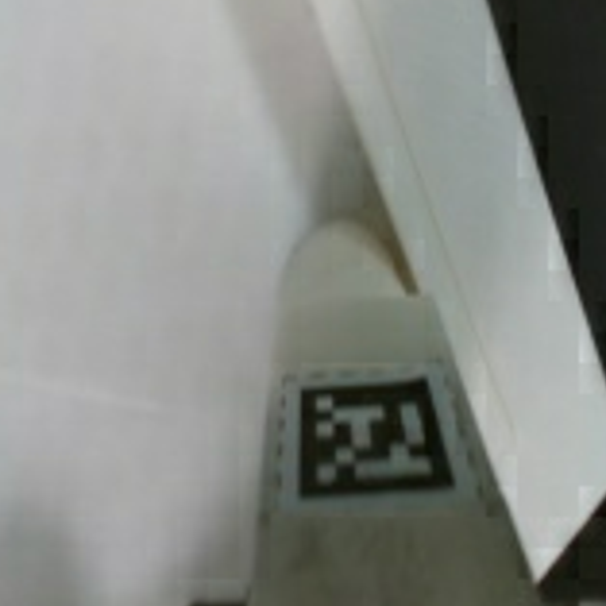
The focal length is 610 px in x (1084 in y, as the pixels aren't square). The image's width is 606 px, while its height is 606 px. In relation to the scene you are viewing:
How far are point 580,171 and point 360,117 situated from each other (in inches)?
2.67

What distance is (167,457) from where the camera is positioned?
0.506ft

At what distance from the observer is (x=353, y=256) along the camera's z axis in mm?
131

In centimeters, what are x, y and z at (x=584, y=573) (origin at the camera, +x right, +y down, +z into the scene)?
(8.0, 4.3, 16.9)

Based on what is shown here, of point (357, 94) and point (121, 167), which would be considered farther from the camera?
point (121, 167)

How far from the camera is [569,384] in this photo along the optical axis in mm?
129

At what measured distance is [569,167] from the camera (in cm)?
15.1

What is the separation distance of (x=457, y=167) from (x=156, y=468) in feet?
0.28

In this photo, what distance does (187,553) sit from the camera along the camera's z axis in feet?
0.52

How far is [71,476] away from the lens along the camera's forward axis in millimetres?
154

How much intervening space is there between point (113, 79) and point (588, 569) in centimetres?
14.5

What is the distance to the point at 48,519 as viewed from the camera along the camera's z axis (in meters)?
0.15

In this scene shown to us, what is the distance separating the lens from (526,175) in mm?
121

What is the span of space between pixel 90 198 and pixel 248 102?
3.8 centimetres

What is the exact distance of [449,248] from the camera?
0.12m

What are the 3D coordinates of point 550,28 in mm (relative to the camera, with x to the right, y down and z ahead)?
(60, -37, 146)

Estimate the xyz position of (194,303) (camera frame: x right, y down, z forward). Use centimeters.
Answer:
(-2.6, 0.0, 14.9)

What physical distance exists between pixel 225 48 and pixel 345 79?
3.6 cm

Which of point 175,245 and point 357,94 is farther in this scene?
point 175,245

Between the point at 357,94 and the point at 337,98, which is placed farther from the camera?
the point at 337,98
